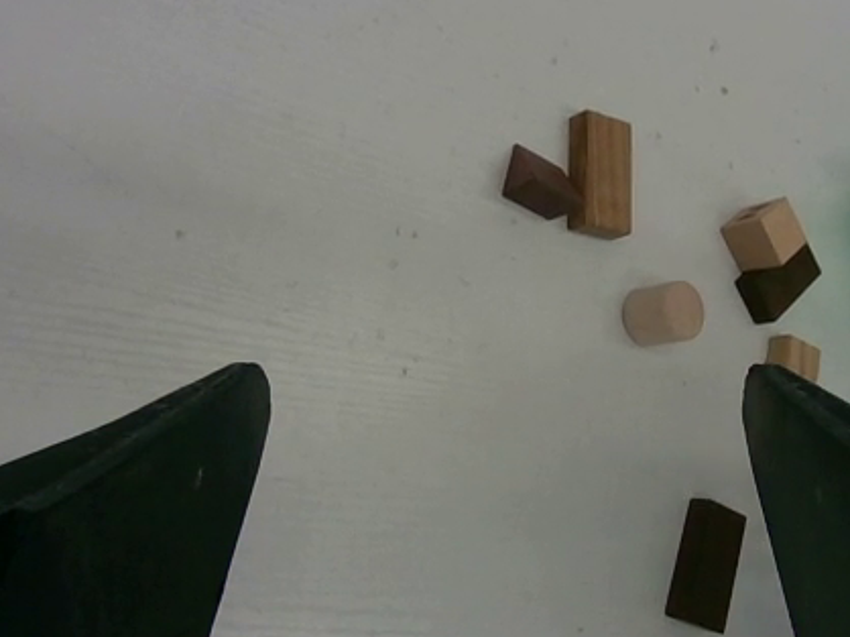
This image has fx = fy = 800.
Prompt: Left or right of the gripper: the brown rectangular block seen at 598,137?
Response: The answer is right.

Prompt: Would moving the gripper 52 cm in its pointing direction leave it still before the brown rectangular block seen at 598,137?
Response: no

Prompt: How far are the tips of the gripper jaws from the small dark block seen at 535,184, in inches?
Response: My estimate: 8.8 in.

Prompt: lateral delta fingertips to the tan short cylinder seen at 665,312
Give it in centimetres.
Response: 6.9 cm right, more or less.

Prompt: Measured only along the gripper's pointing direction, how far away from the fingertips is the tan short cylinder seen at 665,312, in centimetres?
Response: About 16.3 cm along the axis.

